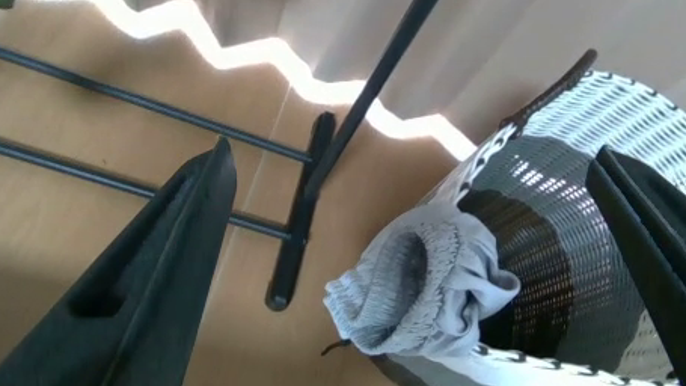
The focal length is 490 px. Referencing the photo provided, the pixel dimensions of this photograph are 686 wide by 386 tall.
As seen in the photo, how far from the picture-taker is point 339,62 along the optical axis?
36.35 inches

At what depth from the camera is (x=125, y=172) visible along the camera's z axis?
76.7 cm

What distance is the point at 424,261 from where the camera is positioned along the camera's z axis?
396 mm

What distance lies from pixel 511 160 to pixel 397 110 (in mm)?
292

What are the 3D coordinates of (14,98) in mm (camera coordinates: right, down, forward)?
(-482, -139, 751)

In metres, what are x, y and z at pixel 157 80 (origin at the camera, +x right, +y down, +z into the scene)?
(-0.304, -0.186, 0.829)

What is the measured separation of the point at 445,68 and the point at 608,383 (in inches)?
24.66

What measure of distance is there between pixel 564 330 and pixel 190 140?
688 mm

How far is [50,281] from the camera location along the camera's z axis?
0.695m

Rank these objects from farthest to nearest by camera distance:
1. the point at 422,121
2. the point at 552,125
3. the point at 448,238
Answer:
the point at 422,121, the point at 552,125, the point at 448,238

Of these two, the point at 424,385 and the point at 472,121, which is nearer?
the point at 424,385

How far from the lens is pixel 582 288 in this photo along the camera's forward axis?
0.810m

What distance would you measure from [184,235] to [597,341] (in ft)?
2.443

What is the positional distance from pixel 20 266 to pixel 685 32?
3.464ft

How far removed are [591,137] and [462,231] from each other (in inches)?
18.05

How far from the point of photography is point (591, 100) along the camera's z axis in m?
0.673

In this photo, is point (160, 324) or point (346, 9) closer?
point (160, 324)

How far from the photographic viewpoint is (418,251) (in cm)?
40.3

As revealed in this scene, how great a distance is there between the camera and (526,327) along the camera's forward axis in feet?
2.893

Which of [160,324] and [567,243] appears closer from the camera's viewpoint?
[160,324]

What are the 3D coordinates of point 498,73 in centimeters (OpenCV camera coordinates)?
(29.2, -22.4, 89.4)

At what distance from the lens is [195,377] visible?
2.368ft

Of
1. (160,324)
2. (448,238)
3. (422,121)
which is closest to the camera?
(160,324)
